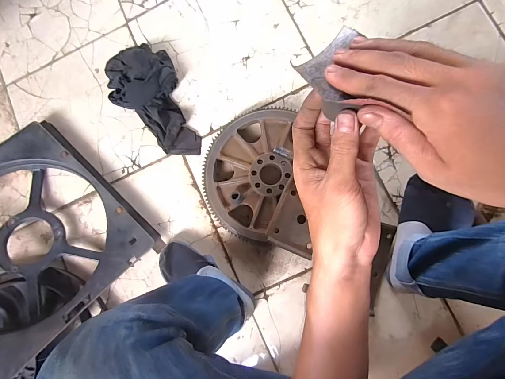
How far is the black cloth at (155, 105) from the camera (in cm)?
71.8
